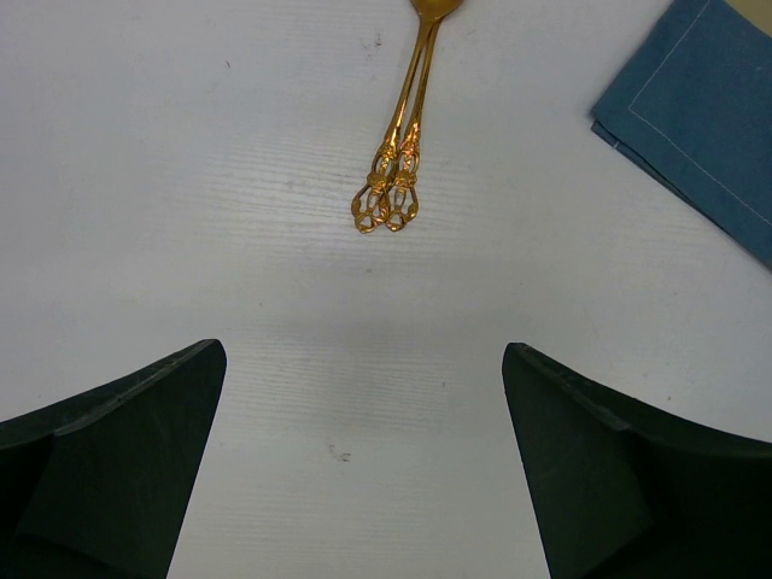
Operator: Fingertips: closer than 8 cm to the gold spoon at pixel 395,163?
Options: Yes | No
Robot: No
